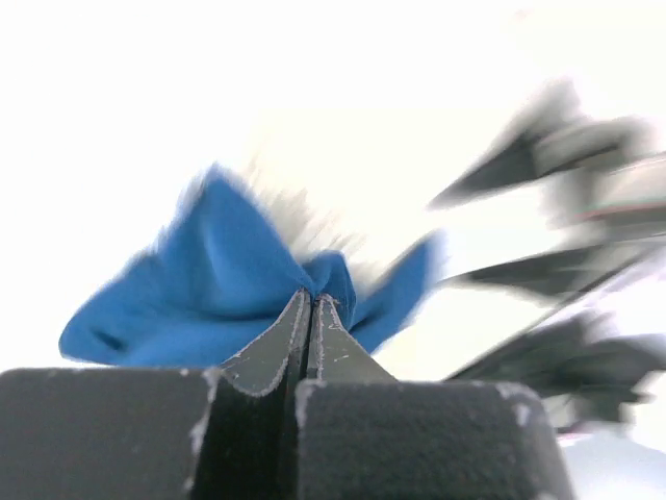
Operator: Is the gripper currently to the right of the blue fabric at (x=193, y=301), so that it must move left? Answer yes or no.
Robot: Yes
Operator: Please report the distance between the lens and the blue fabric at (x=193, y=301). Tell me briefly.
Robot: Roughly 0.356 metres from the viewpoint.
